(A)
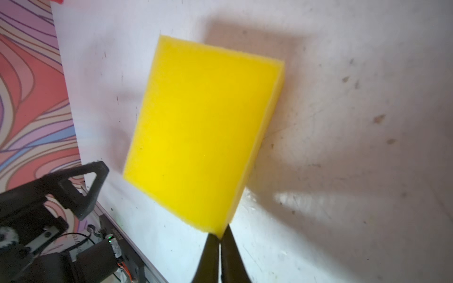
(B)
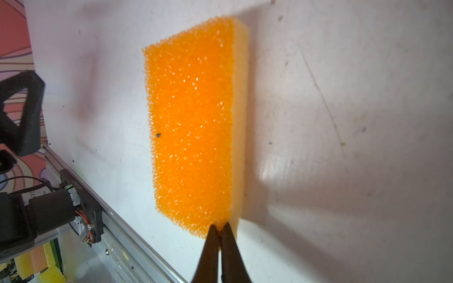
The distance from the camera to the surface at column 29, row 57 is 43.0 centimeters.
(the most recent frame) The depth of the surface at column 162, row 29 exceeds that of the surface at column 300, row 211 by 3.6 centimeters.
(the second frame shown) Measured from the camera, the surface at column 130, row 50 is 15.3 centimeters away.
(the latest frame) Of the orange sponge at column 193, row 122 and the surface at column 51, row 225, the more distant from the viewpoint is the surface at column 51, row 225.
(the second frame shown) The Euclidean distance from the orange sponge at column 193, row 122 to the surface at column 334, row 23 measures 7.6 centimeters.
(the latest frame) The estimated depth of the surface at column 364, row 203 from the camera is 7.2 centimeters.
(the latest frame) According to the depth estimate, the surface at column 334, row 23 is 6.8 centimeters from the camera.
